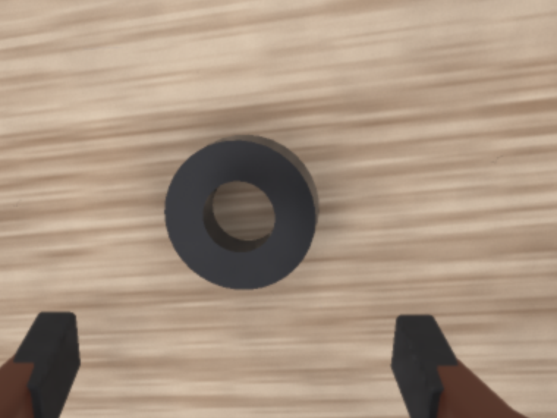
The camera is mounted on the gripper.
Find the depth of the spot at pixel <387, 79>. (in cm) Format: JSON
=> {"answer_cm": 28.1}
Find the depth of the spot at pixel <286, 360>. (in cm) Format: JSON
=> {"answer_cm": 31.8}
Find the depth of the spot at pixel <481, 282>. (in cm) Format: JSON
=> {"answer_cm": 29.6}
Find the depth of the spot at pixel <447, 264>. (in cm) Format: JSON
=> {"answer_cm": 29.6}
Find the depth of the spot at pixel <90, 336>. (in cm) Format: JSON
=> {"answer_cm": 33.0}
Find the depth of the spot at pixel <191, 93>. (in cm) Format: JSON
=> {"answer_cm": 29.4}
